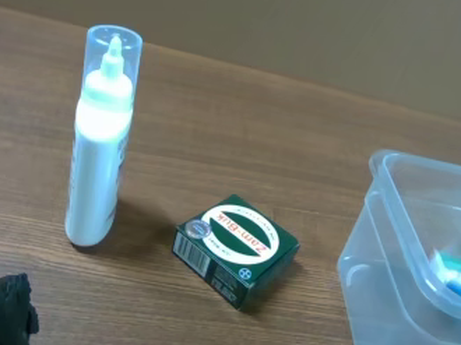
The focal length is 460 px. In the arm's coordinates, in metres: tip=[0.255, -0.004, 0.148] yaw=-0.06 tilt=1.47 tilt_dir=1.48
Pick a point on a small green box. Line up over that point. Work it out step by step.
Small green box: pixel (233, 247)
Where the gripper would land: below the picture
Gap right in the picture ≈ 0.027 m
Gap up in the picture ≈ 0.152 m
Picture right, in the arm's axes = (cos(yaw), sin(yaw)) = (cos(-0.06), sin(-0.06)) = (0.998, -0.060)
Picture up, in the arm's axes = (-sin(yaw), cos(yaw)) = (0.060, 0.998)
Move = gap right × picture right + gap up × picture up = 0.027 × (0.998, -0.060) + 0.152 × (0.060, 0.998) = (0.036, 0.150) m
New position = tip + move = (0.255, -0.004) + (0.036, 0.150) = (0.291, 0.146) m
Length of the move = √(0.036² + 0.150²) = 0.154 m
Already lined up (within 0.02 m)? 0.154 ≥ 0.02, so no
